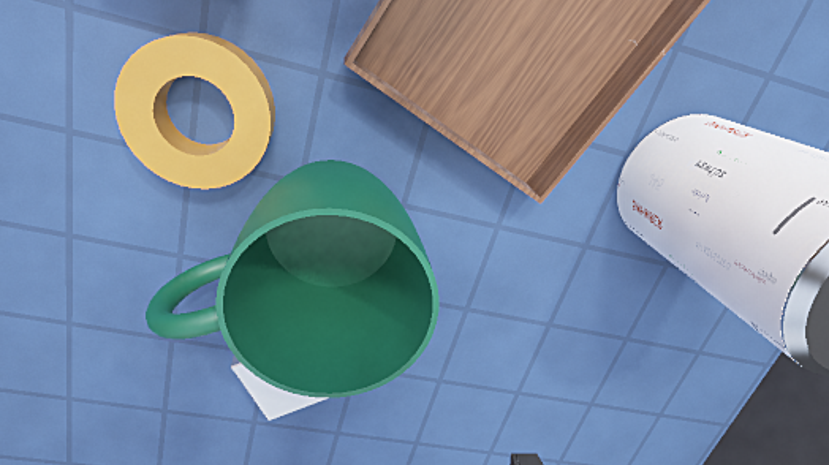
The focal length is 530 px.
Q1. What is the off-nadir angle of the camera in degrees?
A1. 24

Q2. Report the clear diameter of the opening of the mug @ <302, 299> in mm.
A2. 75

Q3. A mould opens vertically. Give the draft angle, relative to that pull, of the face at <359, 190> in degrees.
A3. 2

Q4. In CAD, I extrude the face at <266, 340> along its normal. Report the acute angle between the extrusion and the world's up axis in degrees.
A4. 89

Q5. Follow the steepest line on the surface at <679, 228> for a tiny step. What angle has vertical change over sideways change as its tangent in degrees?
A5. 90

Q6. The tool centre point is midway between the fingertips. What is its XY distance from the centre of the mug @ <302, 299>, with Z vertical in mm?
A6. 19

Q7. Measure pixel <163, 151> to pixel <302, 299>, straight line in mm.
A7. 90

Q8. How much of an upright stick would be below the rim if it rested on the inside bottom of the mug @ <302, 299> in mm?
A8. 76

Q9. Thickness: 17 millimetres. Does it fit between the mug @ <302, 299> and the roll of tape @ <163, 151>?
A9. no

